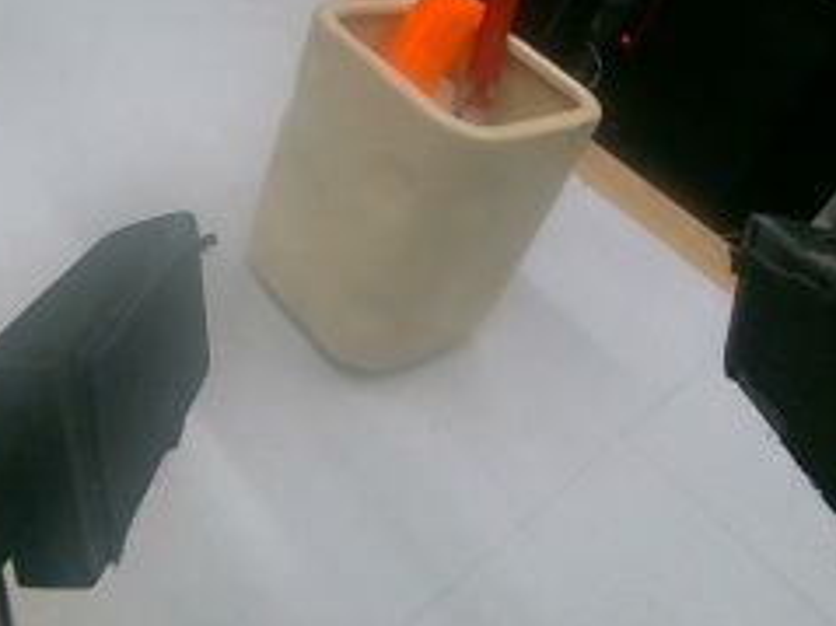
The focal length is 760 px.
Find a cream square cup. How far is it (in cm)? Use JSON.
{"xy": [411, 194], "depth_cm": 22.1}
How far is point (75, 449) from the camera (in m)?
0.066
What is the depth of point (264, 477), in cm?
22.8
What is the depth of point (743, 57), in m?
1.624
